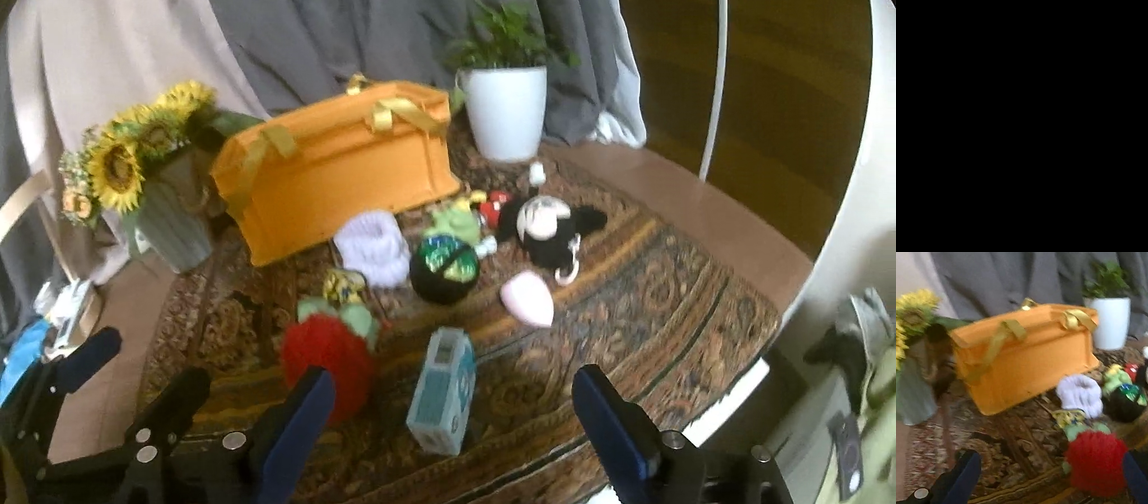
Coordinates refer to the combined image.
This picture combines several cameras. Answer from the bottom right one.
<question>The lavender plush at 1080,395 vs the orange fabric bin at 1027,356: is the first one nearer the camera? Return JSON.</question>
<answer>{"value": true}</answer>
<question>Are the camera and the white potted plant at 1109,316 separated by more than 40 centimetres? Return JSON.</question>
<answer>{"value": true}</answer>
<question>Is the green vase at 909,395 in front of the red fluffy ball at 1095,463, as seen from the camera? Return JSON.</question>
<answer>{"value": false}</answer>
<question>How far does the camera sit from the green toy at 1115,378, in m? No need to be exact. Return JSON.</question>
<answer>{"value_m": 0.34}</answer>
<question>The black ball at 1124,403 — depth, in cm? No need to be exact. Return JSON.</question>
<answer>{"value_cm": 28}</answer>
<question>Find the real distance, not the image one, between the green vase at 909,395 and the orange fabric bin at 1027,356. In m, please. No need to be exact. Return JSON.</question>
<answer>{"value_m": 0.25}</answer>
